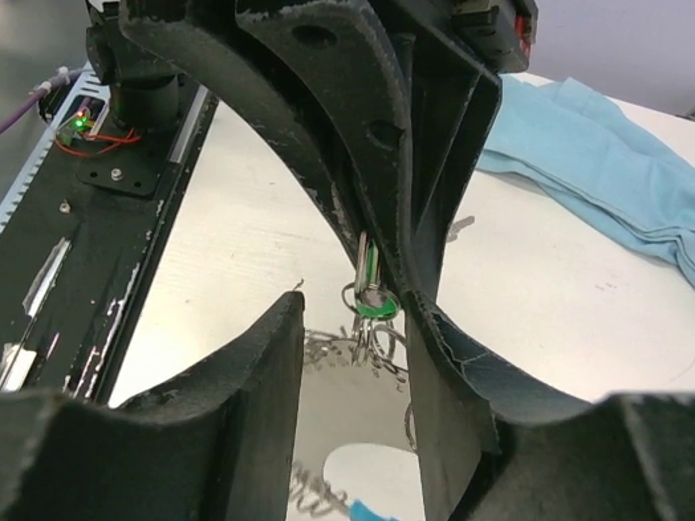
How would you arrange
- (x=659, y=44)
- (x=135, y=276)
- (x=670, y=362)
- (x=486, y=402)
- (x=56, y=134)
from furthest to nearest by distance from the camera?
(x=659, y=44) → (x=670, y=362) → (x=56, y=134) → (x=135, y=276) → (x=486, y=402)

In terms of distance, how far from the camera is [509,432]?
47 millimetres

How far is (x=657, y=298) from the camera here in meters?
0.564

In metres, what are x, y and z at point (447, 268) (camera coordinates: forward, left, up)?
(0.523, -0.101, -0.008)

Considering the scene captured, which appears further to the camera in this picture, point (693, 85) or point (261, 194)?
point (693, 85)

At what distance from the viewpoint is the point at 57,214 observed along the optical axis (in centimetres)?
45.6

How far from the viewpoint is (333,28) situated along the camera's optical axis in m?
0.082

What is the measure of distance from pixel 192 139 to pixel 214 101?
6.1cm

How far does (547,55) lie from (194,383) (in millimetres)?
815

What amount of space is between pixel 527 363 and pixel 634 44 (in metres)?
0.531

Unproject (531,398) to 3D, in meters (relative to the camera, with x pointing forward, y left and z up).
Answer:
(0.074, -0.026, -0.020)

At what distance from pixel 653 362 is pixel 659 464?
0.579m

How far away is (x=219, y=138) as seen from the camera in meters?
0.540

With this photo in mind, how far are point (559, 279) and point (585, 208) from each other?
10.5 centimetres

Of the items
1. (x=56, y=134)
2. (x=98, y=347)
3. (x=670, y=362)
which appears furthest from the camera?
(x=670, y=362)

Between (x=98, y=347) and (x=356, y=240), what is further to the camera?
(x=98, y=347)

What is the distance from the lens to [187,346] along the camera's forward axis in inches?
16.92

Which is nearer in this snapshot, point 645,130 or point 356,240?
point 356,240

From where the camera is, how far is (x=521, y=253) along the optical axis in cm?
55.3

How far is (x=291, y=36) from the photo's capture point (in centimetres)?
8.6

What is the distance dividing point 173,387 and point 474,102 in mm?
119

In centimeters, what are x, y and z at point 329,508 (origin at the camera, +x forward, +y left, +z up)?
(39.3, 1.3, -18.6)

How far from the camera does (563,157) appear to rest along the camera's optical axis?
594 millimetres
